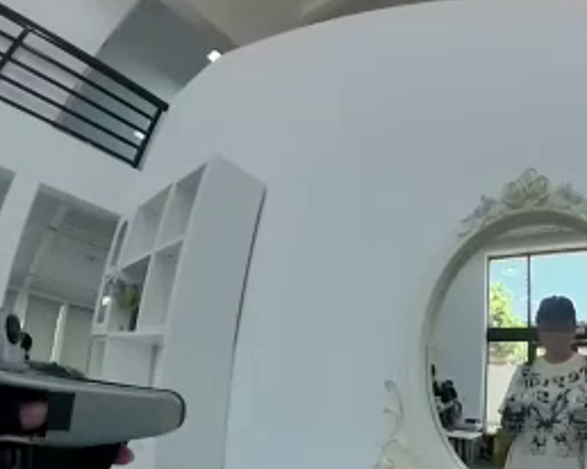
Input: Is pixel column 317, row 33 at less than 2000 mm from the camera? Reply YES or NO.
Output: YES
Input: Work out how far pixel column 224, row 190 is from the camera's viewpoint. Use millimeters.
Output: 1351 mm
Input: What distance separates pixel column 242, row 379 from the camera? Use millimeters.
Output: 1103 mm
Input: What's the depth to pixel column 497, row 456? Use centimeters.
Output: 45.5 cm
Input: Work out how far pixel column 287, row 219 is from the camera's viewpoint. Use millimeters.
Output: 1183 mm
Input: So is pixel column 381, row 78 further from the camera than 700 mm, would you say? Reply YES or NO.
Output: YES
